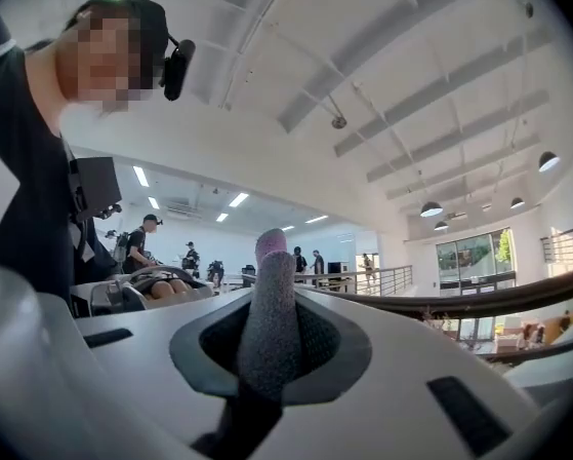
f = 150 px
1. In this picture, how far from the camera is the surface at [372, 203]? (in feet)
14.6
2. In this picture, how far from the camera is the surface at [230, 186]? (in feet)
6.6
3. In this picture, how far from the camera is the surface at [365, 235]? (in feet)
16.8
